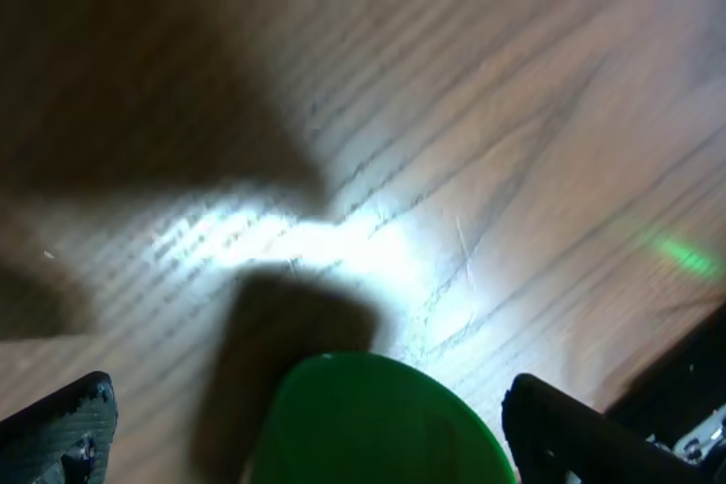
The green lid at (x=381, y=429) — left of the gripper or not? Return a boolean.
False
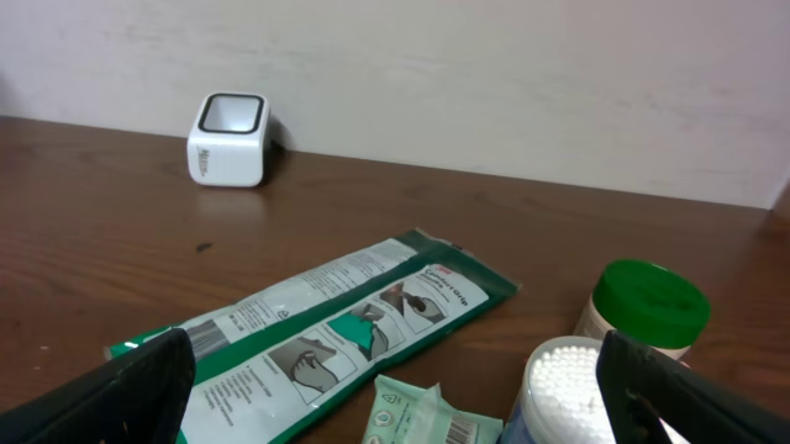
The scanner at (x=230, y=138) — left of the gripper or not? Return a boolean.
True
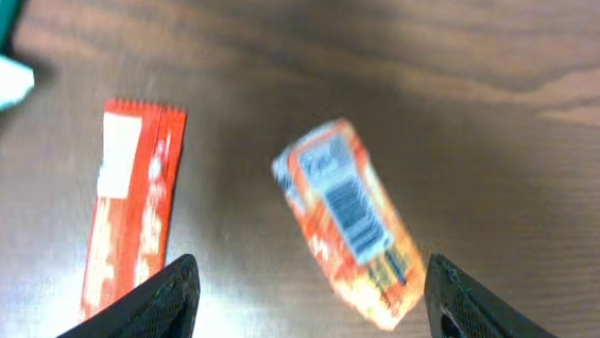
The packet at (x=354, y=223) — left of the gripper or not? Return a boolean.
False
